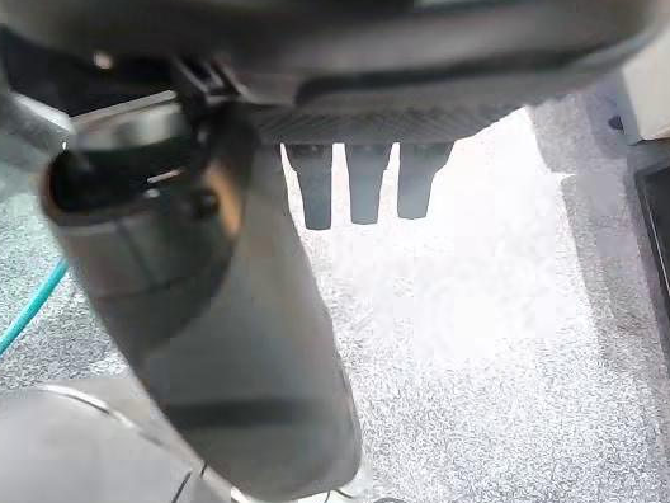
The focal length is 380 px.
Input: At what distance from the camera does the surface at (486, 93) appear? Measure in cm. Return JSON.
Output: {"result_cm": 5.4}
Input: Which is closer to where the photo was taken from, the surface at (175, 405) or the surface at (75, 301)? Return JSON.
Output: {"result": "surface at (175, 405)"}
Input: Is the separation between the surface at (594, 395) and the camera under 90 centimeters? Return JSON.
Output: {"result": true}
